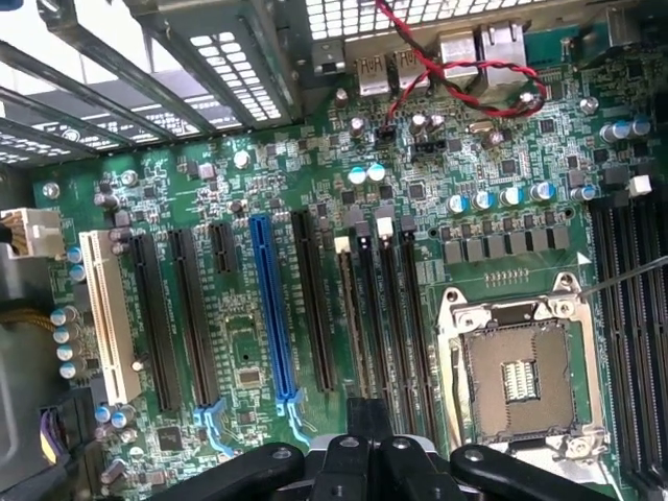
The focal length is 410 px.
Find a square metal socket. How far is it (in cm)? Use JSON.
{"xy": [517, 370], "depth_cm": 20.5}
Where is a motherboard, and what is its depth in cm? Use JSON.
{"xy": [252, 356], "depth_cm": 21.2}
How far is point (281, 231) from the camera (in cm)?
20.7
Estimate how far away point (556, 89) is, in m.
0.197
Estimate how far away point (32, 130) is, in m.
0.162
